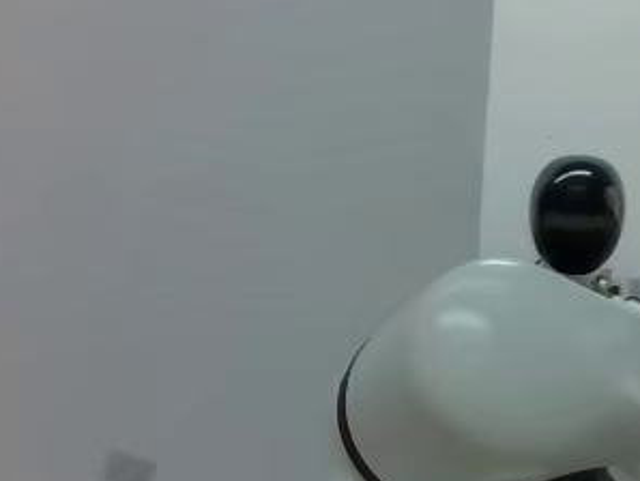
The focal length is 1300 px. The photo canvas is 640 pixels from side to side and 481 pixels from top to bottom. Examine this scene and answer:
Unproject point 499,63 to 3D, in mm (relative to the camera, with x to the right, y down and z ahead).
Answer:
(367, -362, 2741)

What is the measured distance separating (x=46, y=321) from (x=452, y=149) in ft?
0.880

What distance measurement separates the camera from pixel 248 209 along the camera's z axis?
2.616 feet

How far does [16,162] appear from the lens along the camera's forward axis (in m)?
0.806

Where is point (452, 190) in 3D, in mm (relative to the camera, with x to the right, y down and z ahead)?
(79, -30, 795)

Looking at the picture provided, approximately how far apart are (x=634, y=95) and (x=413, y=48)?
201.5 cm

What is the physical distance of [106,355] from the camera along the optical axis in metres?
0.792

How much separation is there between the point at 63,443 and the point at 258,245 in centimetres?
17.0

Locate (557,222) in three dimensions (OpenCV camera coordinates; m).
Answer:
(0.396, -0.029, 2.212)

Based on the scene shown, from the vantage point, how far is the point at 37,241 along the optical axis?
801 millimetres

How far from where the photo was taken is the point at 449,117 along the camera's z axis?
799 mm

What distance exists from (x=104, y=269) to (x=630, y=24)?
2.127 m

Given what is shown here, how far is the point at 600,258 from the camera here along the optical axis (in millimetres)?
2211

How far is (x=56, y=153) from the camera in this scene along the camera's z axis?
806mm

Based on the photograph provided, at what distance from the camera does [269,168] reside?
79.9cm

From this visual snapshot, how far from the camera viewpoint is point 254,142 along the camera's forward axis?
0.801m

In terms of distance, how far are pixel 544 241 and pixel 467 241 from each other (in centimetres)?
146.7

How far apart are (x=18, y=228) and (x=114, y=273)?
0.217 ft
